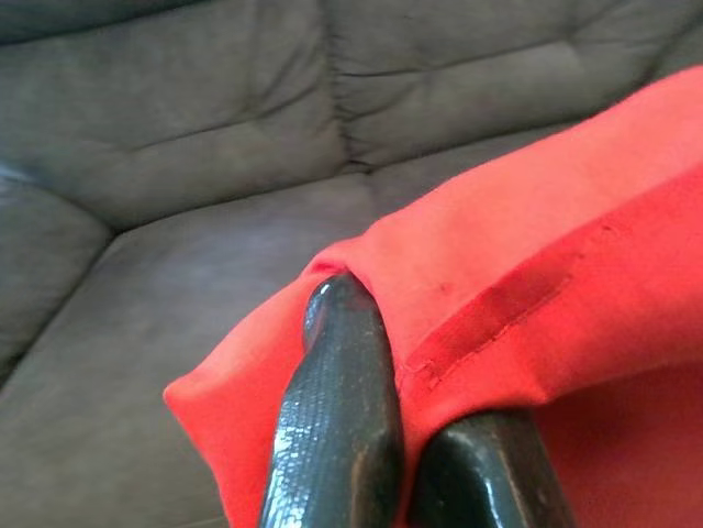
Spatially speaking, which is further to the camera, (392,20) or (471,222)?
(392,20)

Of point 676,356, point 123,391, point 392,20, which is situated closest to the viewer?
point 676,356

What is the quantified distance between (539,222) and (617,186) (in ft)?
0.039

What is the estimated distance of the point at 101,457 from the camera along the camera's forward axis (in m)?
0.426

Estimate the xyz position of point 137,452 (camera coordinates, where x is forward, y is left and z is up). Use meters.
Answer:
(0.421, 0.206, -0.182)

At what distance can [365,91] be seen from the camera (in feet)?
2.421

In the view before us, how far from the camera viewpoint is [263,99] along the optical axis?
2.387 ft

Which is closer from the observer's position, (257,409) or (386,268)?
(386,268)

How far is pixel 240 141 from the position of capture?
0.747m

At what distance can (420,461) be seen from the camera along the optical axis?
5.7 cm

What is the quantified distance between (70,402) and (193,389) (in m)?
0.470

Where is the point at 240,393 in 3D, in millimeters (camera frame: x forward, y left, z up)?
(98, 25, -29)

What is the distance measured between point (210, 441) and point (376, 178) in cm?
70.1

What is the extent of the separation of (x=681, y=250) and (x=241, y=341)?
89mm

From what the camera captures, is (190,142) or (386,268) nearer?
(386,268)

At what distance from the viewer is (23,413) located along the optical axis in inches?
18.80

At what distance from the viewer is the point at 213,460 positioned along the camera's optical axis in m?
0.096

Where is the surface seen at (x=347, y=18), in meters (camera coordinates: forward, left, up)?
(0.691, 0.010, 0.379)

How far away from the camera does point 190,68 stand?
2.301ft

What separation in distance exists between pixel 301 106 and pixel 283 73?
0.188ft

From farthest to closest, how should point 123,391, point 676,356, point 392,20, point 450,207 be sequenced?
point 392,20 → point 123,391 → point 450,207 → point 676,356

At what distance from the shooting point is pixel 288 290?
111 millimetres

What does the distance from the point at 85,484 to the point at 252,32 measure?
63.9cm
